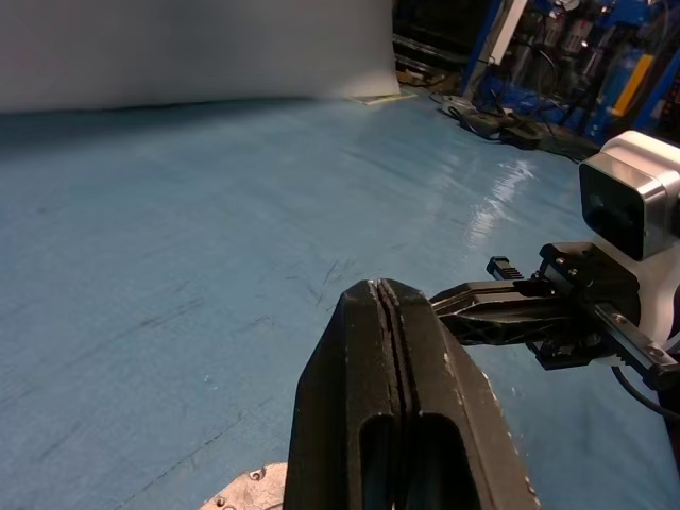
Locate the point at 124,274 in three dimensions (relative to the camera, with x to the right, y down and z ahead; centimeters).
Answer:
(-15.3, 0.9, 30.0)

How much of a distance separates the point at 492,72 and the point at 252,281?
879 millimetres

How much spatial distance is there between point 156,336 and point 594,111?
1.030 metres

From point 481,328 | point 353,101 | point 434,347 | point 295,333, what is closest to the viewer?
point 434,347

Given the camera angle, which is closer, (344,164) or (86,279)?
(86,279)

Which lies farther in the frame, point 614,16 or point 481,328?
point 614,16

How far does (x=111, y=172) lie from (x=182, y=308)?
0.203 meters

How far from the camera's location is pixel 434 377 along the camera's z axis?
0.067 m

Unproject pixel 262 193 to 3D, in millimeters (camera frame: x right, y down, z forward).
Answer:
(-80, -72, 445)

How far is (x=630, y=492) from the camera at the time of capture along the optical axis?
0.263 meters

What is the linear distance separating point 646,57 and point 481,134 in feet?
1.249

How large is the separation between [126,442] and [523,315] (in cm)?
20.2

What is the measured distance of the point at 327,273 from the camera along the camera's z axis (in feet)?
1.179

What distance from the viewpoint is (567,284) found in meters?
0.200

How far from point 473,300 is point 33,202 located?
350mm

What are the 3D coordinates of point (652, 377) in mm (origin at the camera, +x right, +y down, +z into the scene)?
(126, 46, 165)

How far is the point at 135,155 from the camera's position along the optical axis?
444 mm

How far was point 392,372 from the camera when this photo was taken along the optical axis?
0.229 feet

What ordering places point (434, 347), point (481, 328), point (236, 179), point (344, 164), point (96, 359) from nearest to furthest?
1. point (434, 347)
2. point (481, 328)
3. point (96, 359)
4. point (236, 179)
5. point (344, 164)

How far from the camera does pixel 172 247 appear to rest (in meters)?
0.339

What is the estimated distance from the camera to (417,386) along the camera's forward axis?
2.57 inches

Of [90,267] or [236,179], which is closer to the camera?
[90,267]

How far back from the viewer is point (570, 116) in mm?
941
